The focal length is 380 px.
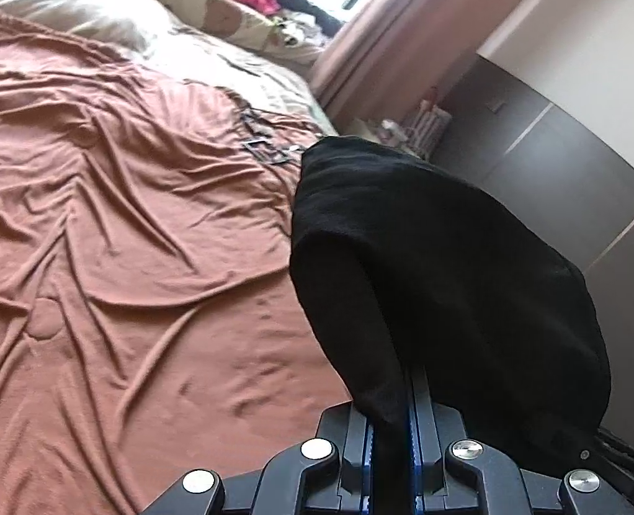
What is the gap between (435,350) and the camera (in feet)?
0.37

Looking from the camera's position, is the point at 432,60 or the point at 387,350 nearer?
the point at 387,350

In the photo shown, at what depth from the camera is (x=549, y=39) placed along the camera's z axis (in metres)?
1.47

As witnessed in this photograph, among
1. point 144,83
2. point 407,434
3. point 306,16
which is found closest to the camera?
point 407,434

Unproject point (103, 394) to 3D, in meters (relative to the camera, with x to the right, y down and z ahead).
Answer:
(-0.206, 0.123, 0.304)

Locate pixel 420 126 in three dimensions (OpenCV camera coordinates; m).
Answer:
(0.506, -0.672, 1.822)

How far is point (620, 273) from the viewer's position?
1.13 metres

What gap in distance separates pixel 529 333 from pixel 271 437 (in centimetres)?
31.9

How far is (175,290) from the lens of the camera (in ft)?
1.48

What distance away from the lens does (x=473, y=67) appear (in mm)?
1824

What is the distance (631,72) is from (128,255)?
6.401ft

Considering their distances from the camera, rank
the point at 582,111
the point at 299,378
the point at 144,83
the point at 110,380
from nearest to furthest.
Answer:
1. the point at 110,380
2. the point at 299,378
3. the point at 144,83
4. the point at 582,111

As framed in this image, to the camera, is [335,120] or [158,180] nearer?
[158,180]

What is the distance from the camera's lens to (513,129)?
1.60 metres

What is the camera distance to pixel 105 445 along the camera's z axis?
0.870 feet

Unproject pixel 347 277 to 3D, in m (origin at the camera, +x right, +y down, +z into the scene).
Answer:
(0.008, 0.005, 0.105)

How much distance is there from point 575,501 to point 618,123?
5.855 ft

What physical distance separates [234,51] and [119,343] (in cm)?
136.0

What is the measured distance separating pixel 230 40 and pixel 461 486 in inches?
70.58

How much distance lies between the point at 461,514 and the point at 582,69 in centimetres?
199.3

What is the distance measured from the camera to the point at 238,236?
0.62 metres

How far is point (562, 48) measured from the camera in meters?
1.41

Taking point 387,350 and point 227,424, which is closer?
point 387,350
